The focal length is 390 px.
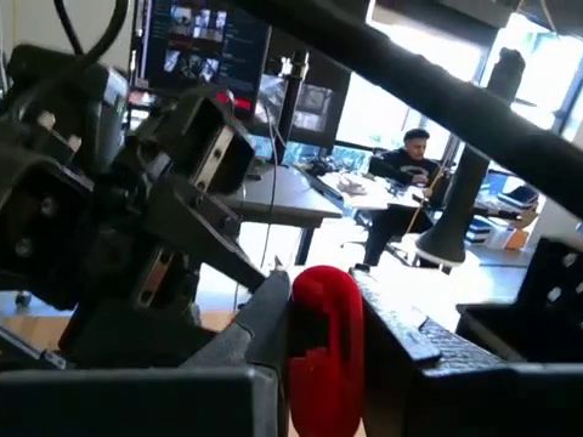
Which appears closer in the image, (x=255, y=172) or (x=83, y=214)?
(x=83, y=214)

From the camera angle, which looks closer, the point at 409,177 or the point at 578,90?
the point at 409,177

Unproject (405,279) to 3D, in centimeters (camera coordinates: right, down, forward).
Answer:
(41.9, 22.7, 146.6)

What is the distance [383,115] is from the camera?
389.4 cm

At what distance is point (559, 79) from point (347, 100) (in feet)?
8.079

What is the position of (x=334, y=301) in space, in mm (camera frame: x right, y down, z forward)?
(9, 17, 83)

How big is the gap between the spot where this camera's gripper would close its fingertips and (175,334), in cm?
7.6

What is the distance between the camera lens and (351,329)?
0.263ft

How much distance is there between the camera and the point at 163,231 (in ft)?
0.535

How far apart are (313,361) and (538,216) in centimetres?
543.6

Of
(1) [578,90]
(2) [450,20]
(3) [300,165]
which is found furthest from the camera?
(1) [578,90]

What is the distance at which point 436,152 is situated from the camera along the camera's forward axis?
12.038 feet

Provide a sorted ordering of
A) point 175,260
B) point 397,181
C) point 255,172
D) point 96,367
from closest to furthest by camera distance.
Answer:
point 96,367 < point 175,260 < point 255,172 < point 397,181

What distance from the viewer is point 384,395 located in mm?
71

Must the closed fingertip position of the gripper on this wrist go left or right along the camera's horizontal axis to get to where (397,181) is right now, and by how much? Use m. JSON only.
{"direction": "right", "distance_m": 0.810}

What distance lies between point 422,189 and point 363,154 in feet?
3.734

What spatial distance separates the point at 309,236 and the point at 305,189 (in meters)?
1.615

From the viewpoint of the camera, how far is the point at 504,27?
4.064 metres

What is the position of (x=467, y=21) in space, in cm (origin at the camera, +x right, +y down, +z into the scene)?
(173.7, -195.8, 392.7)

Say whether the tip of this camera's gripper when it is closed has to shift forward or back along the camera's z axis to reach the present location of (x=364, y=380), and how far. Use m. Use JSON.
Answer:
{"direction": "back", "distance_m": 0.030}

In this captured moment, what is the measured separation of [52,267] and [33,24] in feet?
8.607

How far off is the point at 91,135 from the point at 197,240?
116 millimetres

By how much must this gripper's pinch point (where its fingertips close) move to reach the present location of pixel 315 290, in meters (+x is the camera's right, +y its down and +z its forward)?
(-0.003, -0.003, -0.025)

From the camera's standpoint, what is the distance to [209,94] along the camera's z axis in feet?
0.620

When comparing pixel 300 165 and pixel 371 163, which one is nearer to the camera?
pixel 300 165

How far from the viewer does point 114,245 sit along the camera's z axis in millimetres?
172

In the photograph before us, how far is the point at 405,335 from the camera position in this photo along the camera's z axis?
68mm
